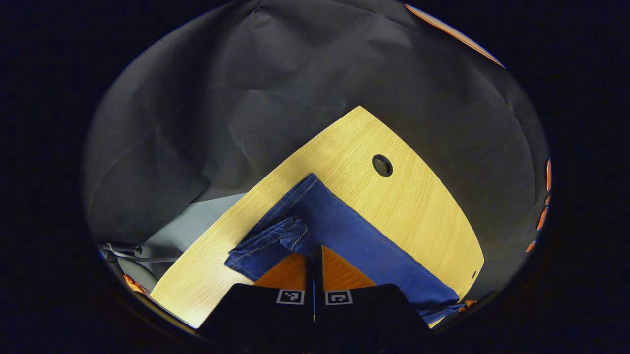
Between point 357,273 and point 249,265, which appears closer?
point 357,273

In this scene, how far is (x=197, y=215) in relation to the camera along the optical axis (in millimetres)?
733

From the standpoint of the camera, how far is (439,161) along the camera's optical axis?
37.4 centimetres

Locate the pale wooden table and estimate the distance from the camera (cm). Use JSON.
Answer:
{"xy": [418, 196], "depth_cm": 35.3}

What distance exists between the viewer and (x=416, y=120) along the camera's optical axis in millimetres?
324

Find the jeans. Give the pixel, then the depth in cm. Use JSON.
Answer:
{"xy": [344, 231], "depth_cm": 25.1}

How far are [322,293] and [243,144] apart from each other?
1.862ft

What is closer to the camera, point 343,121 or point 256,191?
point 256,191

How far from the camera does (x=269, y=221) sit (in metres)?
0.23

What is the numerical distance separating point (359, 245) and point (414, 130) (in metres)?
0.37

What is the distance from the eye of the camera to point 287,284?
7.7 centimetres

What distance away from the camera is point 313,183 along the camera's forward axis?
271mm

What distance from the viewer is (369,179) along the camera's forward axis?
1.060 ft

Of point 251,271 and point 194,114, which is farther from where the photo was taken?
point 194,114

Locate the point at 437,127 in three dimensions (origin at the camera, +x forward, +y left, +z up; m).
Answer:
(0.296, -0.323, 0.155)

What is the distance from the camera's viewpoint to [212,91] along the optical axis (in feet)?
0.97

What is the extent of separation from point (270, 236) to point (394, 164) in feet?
1.13

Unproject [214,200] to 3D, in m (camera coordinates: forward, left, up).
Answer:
(0.803, 0.596, -0.143)

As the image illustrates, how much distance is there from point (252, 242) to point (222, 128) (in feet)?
1.40
